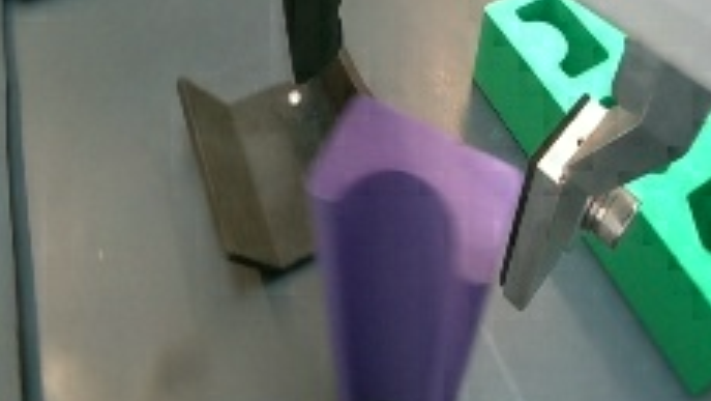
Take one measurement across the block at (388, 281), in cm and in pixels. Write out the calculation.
Physical size ≈ 5.6 cm
Edges: (319, 260), (478, 310)
Apparent size = √((478 - 319)² + (310 - 260)²) = 167 px
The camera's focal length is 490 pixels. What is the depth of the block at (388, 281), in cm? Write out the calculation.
Depth = focal length · physical size / apparent size = 490 · 5.6 / 167 = 16.4 cm
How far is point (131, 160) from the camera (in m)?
0.34
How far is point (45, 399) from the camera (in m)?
0.27
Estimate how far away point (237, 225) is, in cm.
28.9
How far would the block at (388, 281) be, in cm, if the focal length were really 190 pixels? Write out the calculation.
Depth = focal length · physical size / apparent size = 190 · 5.6 / 167 = 6.4 cm
